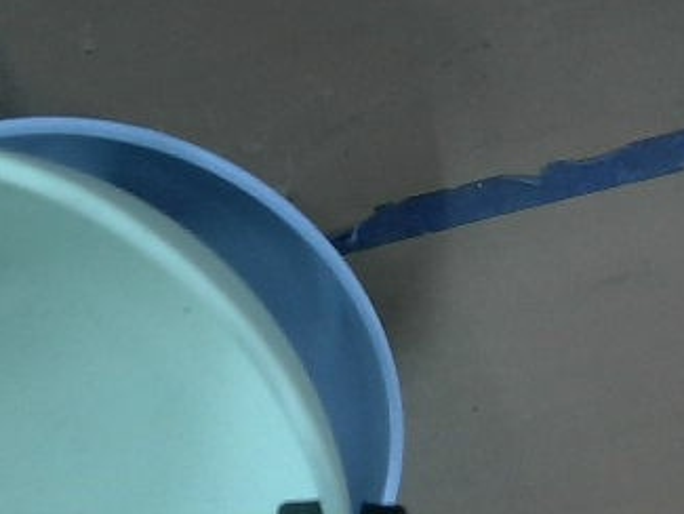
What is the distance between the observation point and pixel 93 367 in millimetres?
190

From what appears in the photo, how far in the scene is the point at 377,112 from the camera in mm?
235

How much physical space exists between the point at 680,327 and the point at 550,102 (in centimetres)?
6.9

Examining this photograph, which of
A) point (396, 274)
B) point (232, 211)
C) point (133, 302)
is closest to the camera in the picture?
point (133, 302)

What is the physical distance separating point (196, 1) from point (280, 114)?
3.3 cm

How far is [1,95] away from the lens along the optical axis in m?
0.23

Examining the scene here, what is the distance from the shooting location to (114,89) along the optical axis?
0.753ft

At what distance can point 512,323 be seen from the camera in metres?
0.25

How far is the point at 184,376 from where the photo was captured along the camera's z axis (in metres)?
0.18

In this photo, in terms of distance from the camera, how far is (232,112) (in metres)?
0.23

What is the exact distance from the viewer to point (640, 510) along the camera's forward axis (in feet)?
0.90

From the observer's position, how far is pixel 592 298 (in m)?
0.25

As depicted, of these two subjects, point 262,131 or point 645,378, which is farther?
point 645,378

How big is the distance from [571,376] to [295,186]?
8.8cm

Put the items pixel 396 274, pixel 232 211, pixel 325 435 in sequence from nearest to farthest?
pixel 325 435 < pixel 232 211 < pixel 396 274

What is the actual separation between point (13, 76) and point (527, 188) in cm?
12.8

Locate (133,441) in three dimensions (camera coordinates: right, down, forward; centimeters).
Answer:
(-4.2, 3.7, 19.4)

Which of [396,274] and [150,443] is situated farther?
[396,274]

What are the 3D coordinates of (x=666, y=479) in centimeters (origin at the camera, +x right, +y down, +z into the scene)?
(8.7, 5.9, 27.1)

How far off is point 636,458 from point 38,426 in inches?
6.25

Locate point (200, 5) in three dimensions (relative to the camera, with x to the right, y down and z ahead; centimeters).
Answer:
(-3.3, -5.9, 22.5)

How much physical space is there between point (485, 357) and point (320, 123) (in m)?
0.07

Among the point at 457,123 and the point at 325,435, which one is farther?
the point at 457,123
